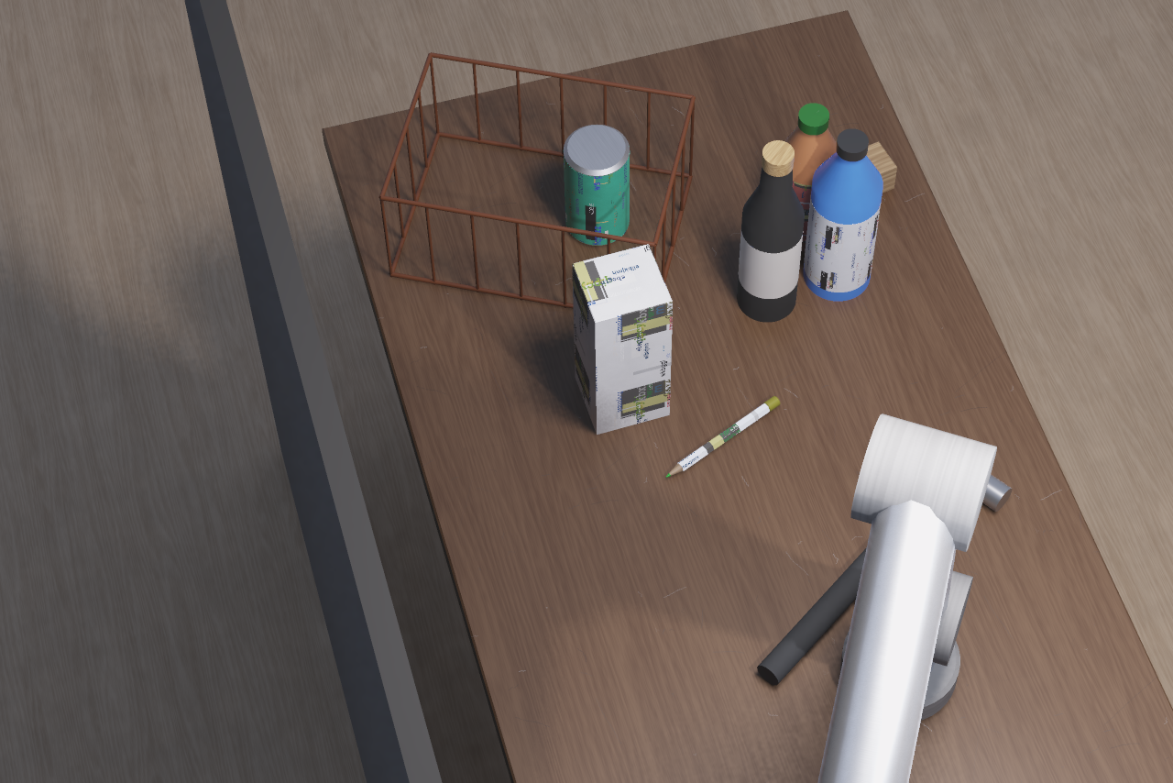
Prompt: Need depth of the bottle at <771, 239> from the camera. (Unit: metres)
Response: Approx. 2.36 m

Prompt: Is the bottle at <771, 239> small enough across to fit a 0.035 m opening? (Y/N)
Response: N

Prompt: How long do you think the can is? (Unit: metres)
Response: Approx. 0.11 m

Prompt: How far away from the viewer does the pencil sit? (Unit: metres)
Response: Approx. 2.39 m

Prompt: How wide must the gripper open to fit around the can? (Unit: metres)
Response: Approx. 0.06 m

